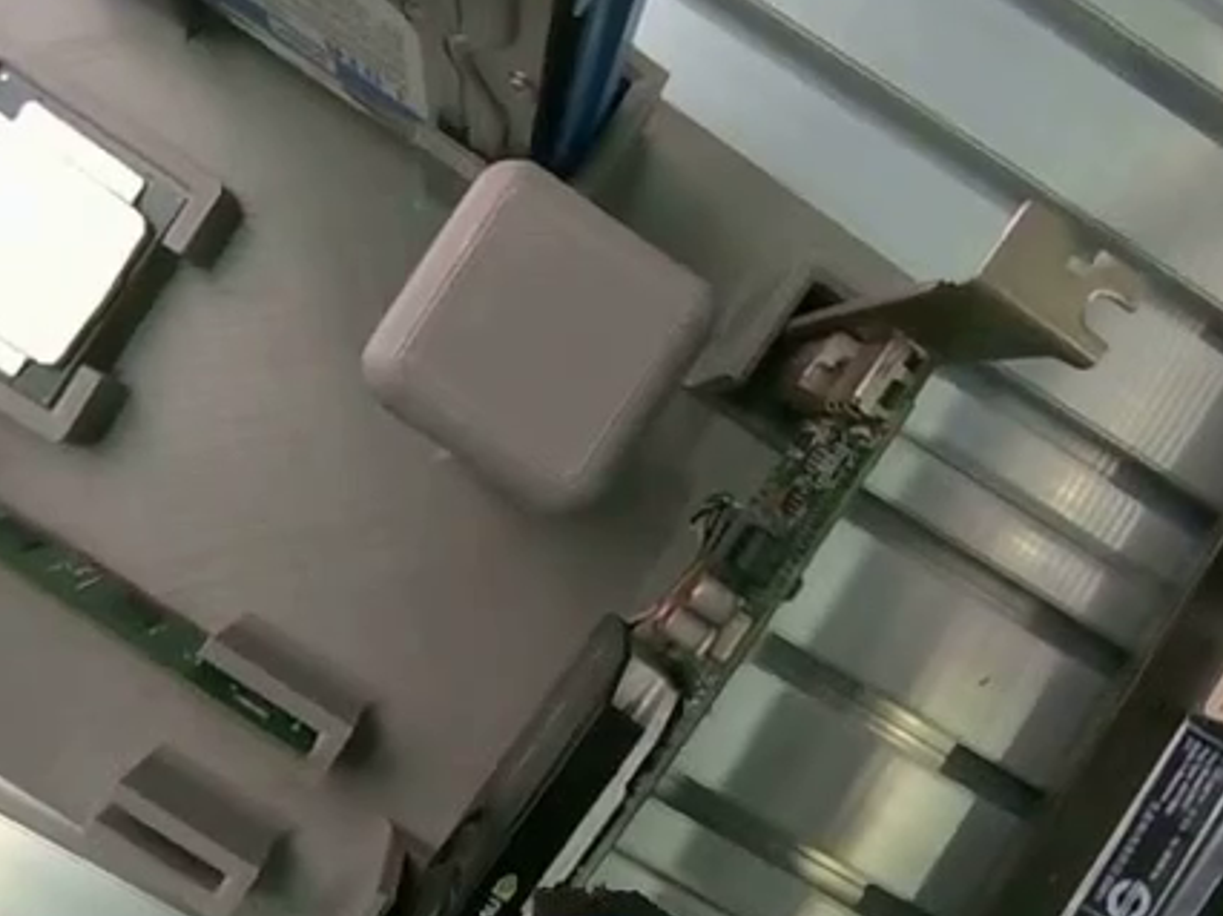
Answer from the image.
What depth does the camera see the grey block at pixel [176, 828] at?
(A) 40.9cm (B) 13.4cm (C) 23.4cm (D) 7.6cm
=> C
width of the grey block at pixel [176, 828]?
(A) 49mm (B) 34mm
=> B
